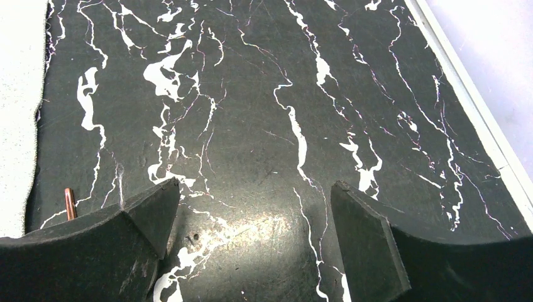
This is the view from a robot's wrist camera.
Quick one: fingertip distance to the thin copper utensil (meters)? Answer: Around 0.112 metres
